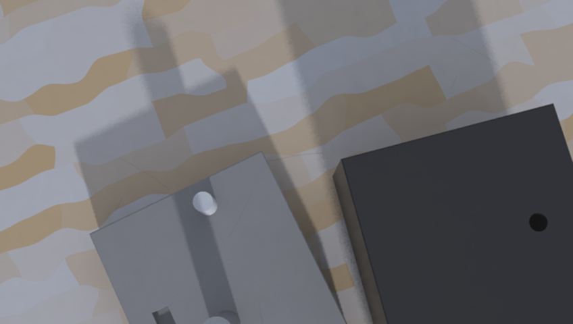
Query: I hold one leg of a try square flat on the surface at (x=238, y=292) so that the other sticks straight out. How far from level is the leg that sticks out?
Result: 90 degrees
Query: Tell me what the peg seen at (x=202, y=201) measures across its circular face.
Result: 7 millimeters
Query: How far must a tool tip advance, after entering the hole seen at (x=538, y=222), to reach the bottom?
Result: 12 millimeters
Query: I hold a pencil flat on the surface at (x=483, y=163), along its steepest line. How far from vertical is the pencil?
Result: 90 degrees
